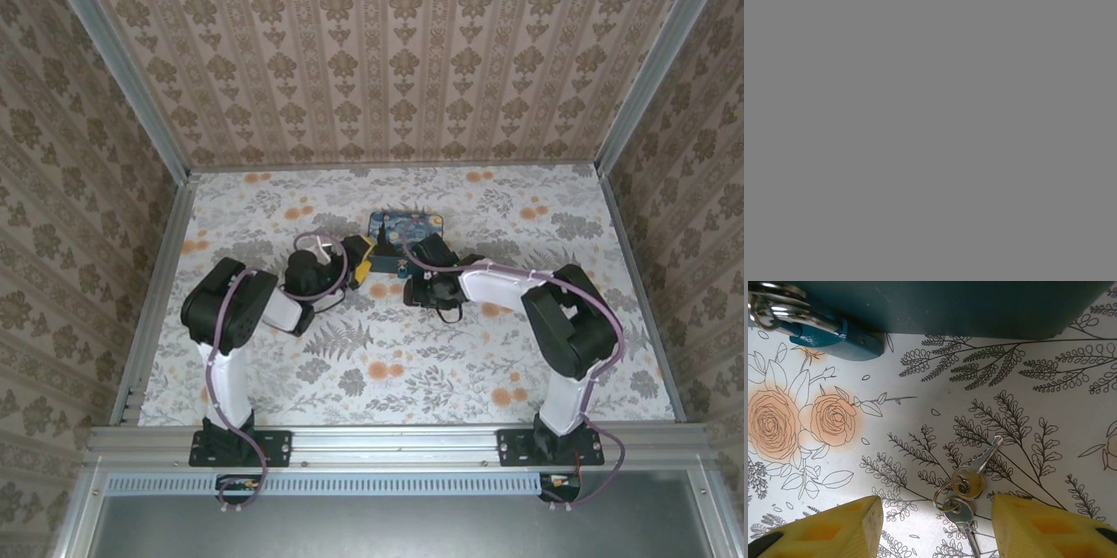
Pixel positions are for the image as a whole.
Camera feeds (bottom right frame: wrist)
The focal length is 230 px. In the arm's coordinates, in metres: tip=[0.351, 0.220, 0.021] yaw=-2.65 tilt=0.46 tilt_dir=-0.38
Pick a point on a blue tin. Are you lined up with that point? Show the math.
Blue tin: at (978, 305)
Where the gripper would land: (941, 498)
Offset right in the image ≈ 0.020 m
Offset up in the image ≈ 0.069 m
Image right, in the arm's axes = (cos(yaw), sin(yaw)) = (cos(-2.65), sin(-2.65)) = (-0.882, -0.472)
Image up, in the arm's axes = (-sin(yaw), cos(yaw)) = (0.472, -0.882)
Move = offset right × image right + offset up × image up = 0.020 × (-0.882, -0.472) + 0.069 × (0.472, -0.882) = (0.015, -0.070) m
New position = tip + move = (0.351, 0.220) + (0.015, -0.070) = (0.366, 0.150) m
Length of the move = √(0.015² + (-0.070)²) = 0.072 m
Lined up (within 0.02 m)? 0.072 ≥ 0.02, so no
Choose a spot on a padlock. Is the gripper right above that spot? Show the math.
Padlock: at (835, 336)
Where the gripper would land: (941, 498)
Offset right in the image ≈ -0.028 m
Offset up in the image ≈ 0.066 m
Image right, in the arm's axes = (cos(yaw), sin(yaw)) = (cos(-2.65), sin(-2.65)) = (-0.882, -0.472)
Image up, in the arm's axes = (-sin(yaw), cos(yaw)) = (0.472, -0.882)
Move = offset right × image right + offset up × image up = -0.028 × (-0.882, -0.472) + 0.066 × (0.472, -0.882) = (0.056, -0.045) m
New position = tip + move = (0.351, 0.220) + (0.056, -0.045) = (0.407, 0.175) m
Length of the move = √(0.056² + (-0.045)²) = 0.072 m
Lined up (within 0.02 m)? 0.072 ≥ 0.02, so no
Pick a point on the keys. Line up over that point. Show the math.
Keys: at (966, 487)
Where the gripper would land: (941, 498)
Offset right in the image ≈ 0.011 m
Offset up in the image ≈ 0.006 m
Image right, in the arm's axes = (cos(yaw), sin(yaw)) = (cos(-2.65), sin(-2.65)) = (-0.882, -0.472)
Image up, in the arm's axes = (-sin(yaw), cos(yaw)) = (0.472, -0.882)
Move = offset right × image right + offset up × image up = 0.011 × (-0.882, -0.472) + 0.006 × (0.472, -0.882) = (-0.007, -0.010) m
New position = tip + move = (0.351, 0.220) + (-0.007, -0.010) = (0.344, 0.210) m
Length of the move = √((-0.007)² + (-0.010)²) = 0.012 m
Lined up before moving (within 0.02 m)? 0.012 < 0.02, so yes
